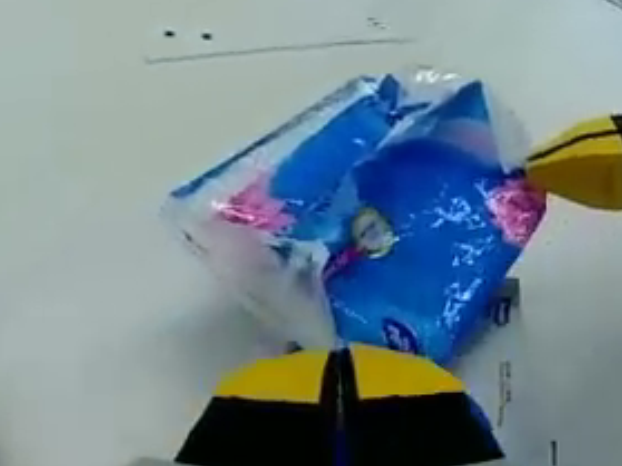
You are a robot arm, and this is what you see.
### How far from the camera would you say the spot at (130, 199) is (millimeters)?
255 millimeters

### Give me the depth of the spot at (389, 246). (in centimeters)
16.3 centimeters

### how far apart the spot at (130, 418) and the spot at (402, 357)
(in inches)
5.5 inches

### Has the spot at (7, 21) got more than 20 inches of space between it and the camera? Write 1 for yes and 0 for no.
0

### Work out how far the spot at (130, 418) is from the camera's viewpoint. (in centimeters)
18.4 centimeters

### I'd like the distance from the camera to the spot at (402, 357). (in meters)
0.103 meters

